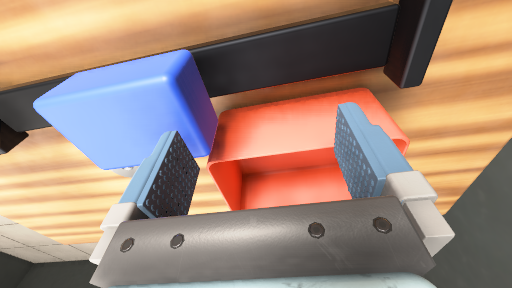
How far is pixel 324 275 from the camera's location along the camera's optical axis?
5.3cm

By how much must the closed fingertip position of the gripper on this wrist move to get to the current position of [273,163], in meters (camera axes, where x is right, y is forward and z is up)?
(0.025, 0.181, -0.032)

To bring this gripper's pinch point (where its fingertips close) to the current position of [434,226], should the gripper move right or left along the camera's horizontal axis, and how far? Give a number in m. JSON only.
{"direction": "right", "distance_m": 0.050}

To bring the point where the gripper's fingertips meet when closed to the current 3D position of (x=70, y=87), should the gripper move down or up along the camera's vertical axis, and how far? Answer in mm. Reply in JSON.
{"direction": "up", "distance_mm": 35}

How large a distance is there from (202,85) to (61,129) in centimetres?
10.1

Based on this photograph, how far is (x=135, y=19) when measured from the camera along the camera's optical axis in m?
0.187

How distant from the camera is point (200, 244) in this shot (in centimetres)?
6.2

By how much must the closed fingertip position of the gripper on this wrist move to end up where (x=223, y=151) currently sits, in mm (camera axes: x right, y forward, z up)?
(-33, 62, -9)

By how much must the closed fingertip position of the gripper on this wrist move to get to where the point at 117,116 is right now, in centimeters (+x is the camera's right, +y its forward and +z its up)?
(-9.2, 0.1, 1.6)

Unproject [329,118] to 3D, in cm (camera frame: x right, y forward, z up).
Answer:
(7.1, 19.7, 2.5)

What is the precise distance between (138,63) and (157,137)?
0.053 meters

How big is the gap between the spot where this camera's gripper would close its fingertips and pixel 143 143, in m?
0.086

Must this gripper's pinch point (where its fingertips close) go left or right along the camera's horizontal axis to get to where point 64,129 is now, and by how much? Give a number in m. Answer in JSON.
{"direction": "left", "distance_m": 0.135}

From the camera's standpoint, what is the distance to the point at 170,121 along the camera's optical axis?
0.135 meters

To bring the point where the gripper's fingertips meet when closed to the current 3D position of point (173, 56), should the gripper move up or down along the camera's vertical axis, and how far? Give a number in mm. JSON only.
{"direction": "up", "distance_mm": 57}

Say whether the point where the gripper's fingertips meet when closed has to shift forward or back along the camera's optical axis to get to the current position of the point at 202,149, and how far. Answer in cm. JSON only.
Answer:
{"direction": "forward", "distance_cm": 2.2}

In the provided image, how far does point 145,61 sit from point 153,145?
0.060m

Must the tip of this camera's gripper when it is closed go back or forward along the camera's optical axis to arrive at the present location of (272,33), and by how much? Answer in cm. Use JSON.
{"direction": "forward", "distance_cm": 3.8}

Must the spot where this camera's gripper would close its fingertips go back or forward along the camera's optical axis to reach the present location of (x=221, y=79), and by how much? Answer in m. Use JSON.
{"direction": "forward", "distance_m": 0.064}

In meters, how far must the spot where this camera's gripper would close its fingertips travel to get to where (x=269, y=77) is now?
0.088
